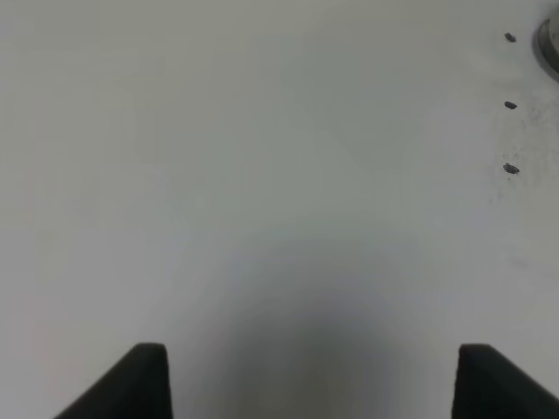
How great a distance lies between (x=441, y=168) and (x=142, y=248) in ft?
0.725

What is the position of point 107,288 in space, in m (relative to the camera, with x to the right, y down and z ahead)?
(-0.100, 0.046, 0.363)

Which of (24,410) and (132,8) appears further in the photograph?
(132,8)

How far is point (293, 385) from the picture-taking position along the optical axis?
1.132ft

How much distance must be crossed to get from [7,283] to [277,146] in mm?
195

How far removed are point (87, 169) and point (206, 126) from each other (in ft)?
0.286

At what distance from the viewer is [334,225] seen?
1.342ft

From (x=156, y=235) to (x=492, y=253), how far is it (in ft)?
0.728

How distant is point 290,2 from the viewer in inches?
21.39

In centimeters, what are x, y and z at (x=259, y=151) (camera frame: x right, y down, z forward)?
(-1.4, -4.1, 43.6)

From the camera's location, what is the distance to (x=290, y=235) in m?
0.400

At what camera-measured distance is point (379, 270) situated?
1.291 ft

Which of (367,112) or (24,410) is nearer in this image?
(24,410)

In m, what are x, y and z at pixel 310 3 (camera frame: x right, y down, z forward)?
(0.027, -0.182, 0.547)

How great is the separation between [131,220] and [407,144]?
0.685ft

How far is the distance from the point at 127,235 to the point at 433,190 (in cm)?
21.3

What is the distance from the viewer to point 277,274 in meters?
0.383

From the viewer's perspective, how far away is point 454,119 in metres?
0.483

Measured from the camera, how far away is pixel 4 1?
18.87 inches

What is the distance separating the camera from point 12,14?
47.2 centimetres
